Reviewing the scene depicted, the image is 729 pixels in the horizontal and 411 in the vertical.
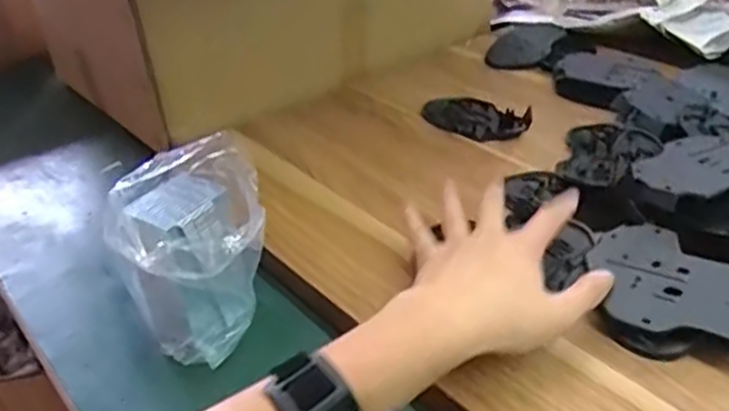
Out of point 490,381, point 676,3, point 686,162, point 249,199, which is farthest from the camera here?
point 676,3

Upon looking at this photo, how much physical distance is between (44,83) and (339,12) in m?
0.437

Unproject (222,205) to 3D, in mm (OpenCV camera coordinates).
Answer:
(-100, 0, 504)

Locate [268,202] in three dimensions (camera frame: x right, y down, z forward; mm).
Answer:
(-73, -2, 546)

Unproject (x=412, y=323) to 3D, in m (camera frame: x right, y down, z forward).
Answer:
(0.026, 0.063, 0.388)

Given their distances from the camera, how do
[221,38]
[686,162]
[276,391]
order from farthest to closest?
1. [221,38]
2. [686,162]
3. [276,391]

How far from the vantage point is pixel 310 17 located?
0.839 meters

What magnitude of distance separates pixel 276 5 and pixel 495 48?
29.1cm

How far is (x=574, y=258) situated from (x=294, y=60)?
457 mm

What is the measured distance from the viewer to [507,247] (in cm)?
46.8

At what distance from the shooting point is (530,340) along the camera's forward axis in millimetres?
433

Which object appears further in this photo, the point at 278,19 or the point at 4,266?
the point at 278,19

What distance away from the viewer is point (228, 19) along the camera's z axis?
763 millimetres

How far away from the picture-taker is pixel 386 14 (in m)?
0.904

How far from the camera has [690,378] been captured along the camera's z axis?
1.453ft

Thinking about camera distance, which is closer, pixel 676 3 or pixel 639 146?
pixel 639 146

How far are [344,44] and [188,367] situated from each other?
499 mm

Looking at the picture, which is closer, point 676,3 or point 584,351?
point 584,351

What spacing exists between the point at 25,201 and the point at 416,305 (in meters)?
0.479

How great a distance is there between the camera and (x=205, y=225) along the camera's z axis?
1.620ft

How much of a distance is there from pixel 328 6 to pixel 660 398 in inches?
23.03

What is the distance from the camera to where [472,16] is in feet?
3.259

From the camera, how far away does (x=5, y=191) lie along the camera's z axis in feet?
2.368
